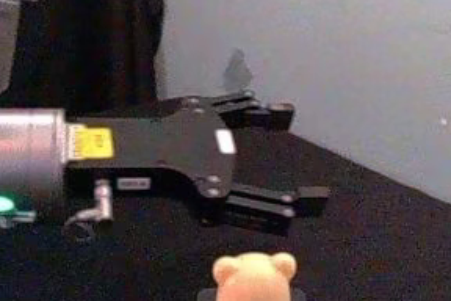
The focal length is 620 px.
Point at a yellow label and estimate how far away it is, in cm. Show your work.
Position in the image: (91, 141)
Edge pixels: (72, 142), (111, 142)
Size in pixels = 111 − 72 = 39 px
Actual size ≈ 2.2 cm
Depth = focal length × actual size ÷ size in pixels = 620 × 2.2 ÷ 39 = 35.0 cm
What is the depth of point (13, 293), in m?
0.46
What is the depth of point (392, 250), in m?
0.51
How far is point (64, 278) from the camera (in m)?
0.48
